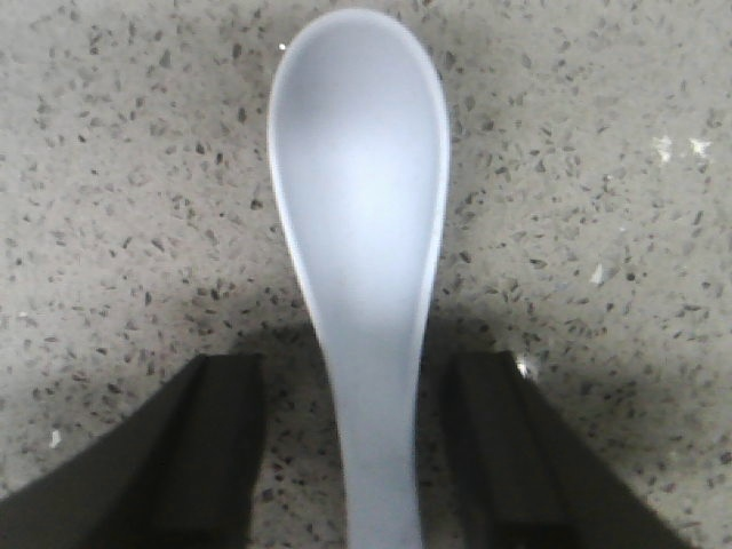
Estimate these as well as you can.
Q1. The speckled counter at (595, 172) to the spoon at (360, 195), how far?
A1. 6.2 centimeters

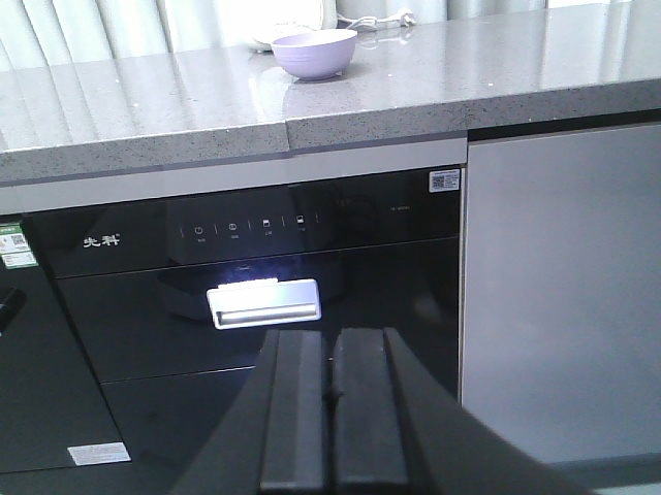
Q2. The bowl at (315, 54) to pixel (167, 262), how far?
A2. 36.8 centimeters

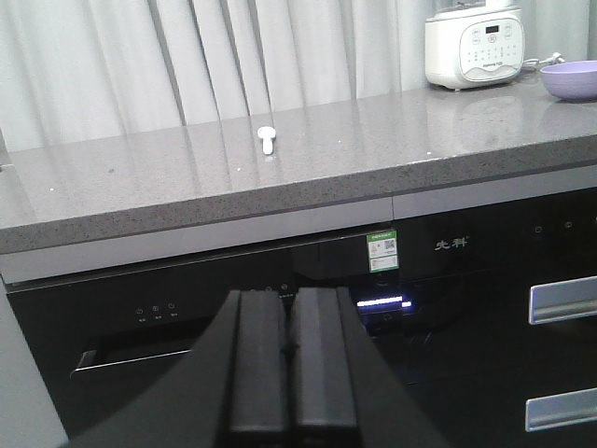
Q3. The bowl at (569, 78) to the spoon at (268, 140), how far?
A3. 53.8 centimeters

